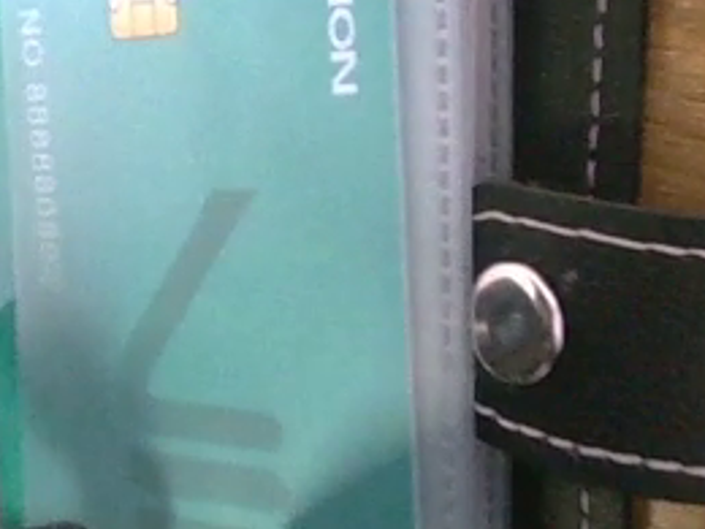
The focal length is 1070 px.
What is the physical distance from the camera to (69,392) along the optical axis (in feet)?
0.367

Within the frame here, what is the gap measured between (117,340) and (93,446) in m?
0.012

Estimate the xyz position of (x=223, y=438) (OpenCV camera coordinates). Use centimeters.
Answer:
(-1.2, 1.6, 10.0)

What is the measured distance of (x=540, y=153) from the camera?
0.092 meters

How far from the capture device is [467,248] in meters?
0.087

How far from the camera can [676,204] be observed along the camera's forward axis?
9.2 cm

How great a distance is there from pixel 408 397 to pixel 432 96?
25 mm

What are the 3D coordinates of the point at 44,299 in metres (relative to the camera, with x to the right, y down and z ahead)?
(-0.031, 0.004, 0.112)

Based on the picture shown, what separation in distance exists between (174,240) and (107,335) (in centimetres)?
1.4

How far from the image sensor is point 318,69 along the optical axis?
90 mm

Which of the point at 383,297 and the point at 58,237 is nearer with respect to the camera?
the point at 383,297

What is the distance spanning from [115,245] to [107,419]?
0.018m

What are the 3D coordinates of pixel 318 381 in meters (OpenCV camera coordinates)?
(-0.003, 0.010, 0.093)

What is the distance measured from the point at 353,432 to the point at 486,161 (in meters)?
0.026

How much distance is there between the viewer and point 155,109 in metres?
0.100

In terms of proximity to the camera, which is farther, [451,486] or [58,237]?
[58,237]

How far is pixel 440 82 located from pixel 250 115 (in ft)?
0.060

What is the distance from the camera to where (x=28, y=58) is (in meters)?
0.109

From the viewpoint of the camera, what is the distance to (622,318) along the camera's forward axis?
8.0 centimetres

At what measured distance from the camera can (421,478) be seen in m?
0.090
